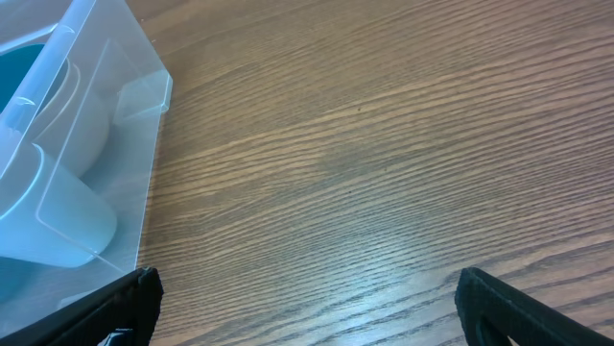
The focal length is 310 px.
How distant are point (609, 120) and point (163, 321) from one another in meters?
0.346

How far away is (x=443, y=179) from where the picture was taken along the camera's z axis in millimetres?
226

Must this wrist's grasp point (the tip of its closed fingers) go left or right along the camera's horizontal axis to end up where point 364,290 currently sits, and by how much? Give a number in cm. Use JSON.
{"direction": "right", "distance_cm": 3.8}

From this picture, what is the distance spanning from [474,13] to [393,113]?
155mm

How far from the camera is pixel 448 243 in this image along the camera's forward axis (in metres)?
0.200

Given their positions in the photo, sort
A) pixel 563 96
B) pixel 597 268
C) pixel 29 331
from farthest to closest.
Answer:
pixel 563 96 → pixel 597 268 → pixel 29 331

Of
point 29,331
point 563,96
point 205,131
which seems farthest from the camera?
point 205,131

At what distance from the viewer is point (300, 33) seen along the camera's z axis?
0.384m

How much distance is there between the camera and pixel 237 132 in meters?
0.312

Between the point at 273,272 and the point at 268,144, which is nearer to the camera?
the point at 273,272

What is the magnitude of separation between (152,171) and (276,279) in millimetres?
182

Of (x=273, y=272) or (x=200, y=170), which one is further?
(x=200, y=170)

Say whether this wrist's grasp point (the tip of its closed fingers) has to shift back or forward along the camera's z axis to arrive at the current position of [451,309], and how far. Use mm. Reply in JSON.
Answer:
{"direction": "forward", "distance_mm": 84}

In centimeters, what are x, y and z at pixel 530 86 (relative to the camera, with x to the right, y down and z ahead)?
(18.3, -6.9, 25.0)

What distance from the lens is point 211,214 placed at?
0.864ft

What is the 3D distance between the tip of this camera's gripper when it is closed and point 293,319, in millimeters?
121

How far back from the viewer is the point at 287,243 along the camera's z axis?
230 millimetres

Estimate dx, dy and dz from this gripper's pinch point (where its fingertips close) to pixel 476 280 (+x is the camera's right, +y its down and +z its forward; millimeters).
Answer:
(47, -6, -12)

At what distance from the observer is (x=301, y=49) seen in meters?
0.364

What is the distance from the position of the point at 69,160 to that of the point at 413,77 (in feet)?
0.942

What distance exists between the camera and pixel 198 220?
0.264 meters

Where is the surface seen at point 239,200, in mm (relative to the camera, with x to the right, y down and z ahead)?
(-55, 24, 264)

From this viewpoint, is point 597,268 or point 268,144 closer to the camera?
point 597,268

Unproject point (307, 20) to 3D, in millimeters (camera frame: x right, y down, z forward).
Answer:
(4, -193, 396)

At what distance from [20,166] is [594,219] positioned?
33.0 centimetres

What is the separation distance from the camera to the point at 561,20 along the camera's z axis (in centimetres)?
28.1

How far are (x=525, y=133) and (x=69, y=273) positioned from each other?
0.364m
